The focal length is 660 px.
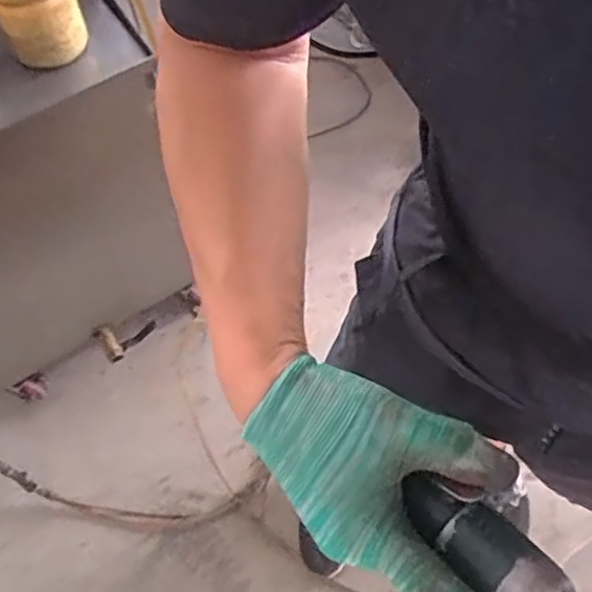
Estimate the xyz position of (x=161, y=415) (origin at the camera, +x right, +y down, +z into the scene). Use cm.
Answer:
(-27.6, 24.6, 135.0)

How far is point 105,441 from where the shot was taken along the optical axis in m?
1.31

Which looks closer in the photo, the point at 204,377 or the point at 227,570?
the point at 227,570

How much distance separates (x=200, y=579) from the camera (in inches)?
48.67

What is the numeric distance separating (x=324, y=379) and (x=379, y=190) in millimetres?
1385

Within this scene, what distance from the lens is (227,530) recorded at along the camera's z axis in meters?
1.28

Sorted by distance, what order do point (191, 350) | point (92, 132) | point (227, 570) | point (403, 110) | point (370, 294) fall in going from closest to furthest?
1. point (370, 294)
2. point (92, 132)
3. point (227, 570)
4. point (191, 350)
5. point (403, 110)

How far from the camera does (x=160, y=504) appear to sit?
129.4 cm

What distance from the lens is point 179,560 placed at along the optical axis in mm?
1252

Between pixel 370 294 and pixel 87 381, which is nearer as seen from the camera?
pixel 370 294

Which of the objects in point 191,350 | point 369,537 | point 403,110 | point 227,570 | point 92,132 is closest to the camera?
point 369,537

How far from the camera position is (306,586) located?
123.2 cm

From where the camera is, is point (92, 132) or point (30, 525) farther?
point (30, 525)

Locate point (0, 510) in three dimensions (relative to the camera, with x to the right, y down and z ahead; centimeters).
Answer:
(-58.0, 42.2, 129.1)

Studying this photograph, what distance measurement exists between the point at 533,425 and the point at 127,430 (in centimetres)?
96.4

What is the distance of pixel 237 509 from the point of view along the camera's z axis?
1.28 m

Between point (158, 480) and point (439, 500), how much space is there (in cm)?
107.0

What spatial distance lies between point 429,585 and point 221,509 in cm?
106.0

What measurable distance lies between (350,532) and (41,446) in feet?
3.73

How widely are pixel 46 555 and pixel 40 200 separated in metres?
0.68

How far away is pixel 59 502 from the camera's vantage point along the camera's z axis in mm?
1289

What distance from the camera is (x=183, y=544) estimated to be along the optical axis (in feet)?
4.15

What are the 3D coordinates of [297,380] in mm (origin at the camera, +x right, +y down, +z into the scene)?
(1, 44, 342)
